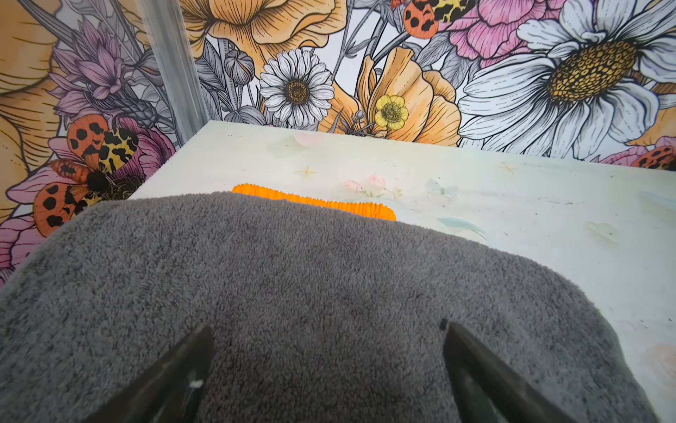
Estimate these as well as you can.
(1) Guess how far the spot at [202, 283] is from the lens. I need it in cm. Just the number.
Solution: 14.6
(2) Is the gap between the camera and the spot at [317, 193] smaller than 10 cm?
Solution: no
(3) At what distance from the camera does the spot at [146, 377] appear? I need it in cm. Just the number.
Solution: 6.8
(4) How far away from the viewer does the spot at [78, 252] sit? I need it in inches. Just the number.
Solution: 6.1
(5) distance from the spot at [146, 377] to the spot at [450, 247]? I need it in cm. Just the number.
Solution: 18.0
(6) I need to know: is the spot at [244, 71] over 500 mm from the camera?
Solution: no
